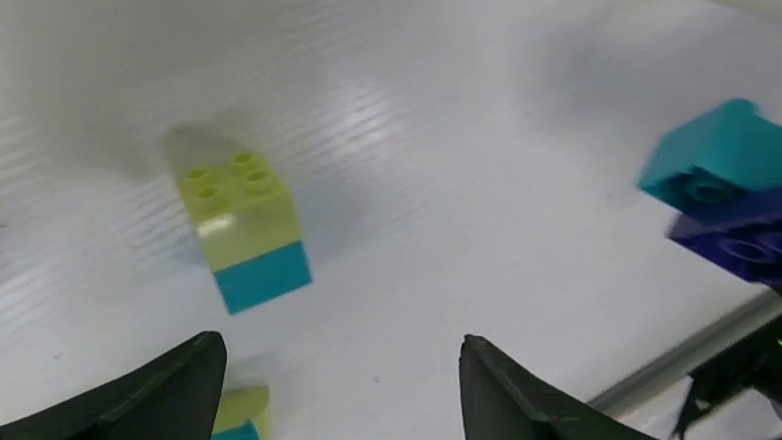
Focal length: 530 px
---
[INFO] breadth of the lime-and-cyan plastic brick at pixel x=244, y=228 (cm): 3.1
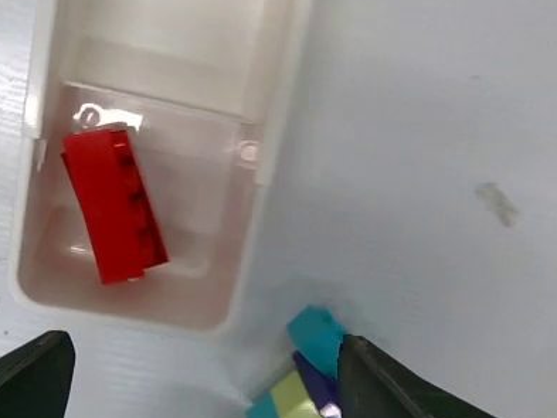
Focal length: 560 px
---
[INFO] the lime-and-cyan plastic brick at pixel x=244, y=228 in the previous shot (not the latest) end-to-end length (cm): 5.8
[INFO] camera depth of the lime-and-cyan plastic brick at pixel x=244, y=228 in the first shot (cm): 16.5
